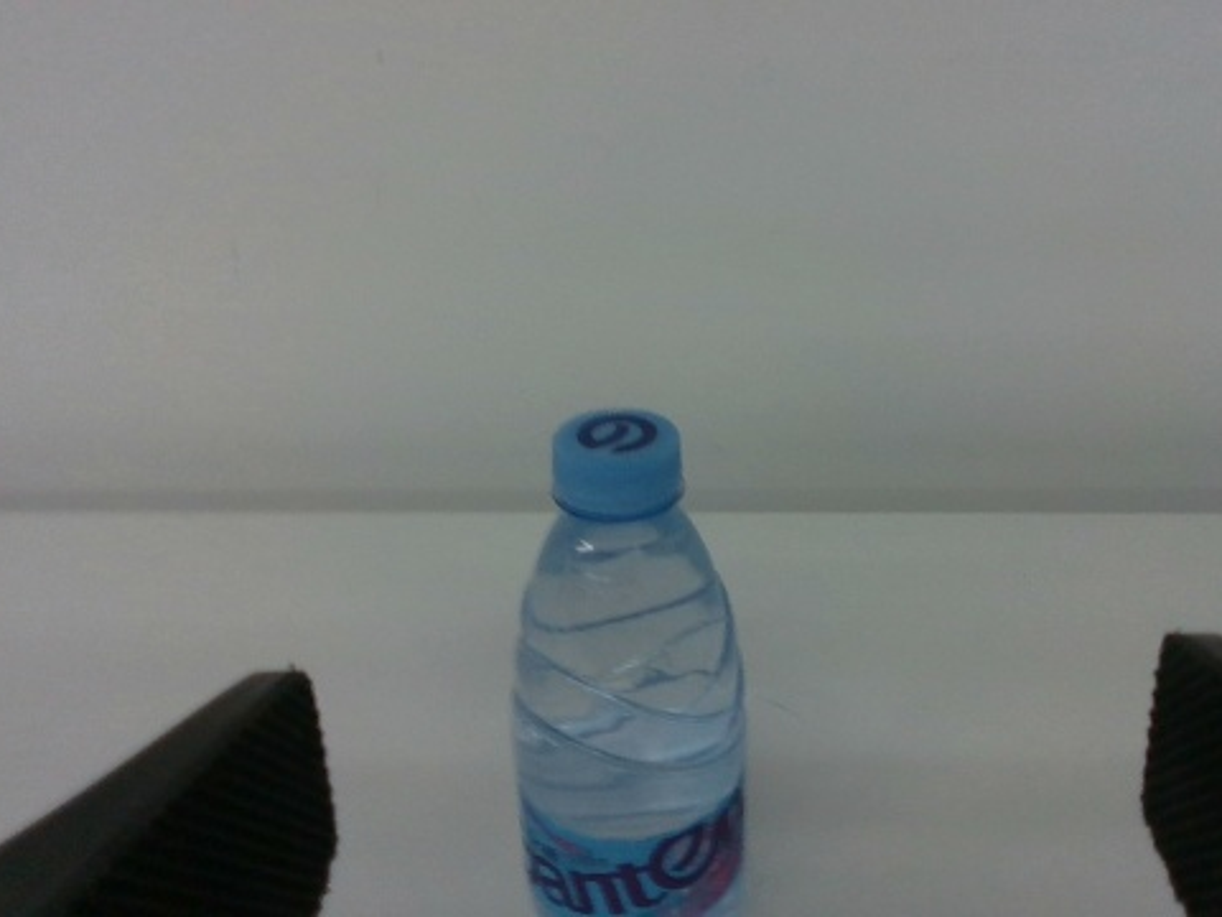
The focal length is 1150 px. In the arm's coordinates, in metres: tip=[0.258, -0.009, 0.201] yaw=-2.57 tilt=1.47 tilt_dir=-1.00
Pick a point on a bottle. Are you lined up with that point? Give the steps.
Bottle: pixel (627, 699)
Where the gripper would land if it went straight down: below the image
Error right in the image ≈ -0.022 m
Error up in the image ≈ 0.128 m
Image right, in the arm's axes = (cos(yaw), sin(yaw)) = (cos(-2.57), sin(-2.57)) = (-0.841, -0.541)
Image up, in the arm's axes = (-sin(yaw), cos(yaw)) = (0.541, -0.841)
Move = error right × image right + error up × image up = -0.022 × (-0.841, -0.541) + 0.128 × (0.541, -0.841) = (0.088, -0.096) m
New position = tip + move = (0.258, -0.009) + (0.088, -0.096) = (0.346, -0.105) m
Length of the move = √(0.088² + (-0.096)²) = 0.130 m
Lined up (within 0.02 m)? 0.130 ≥ 0.02, so no
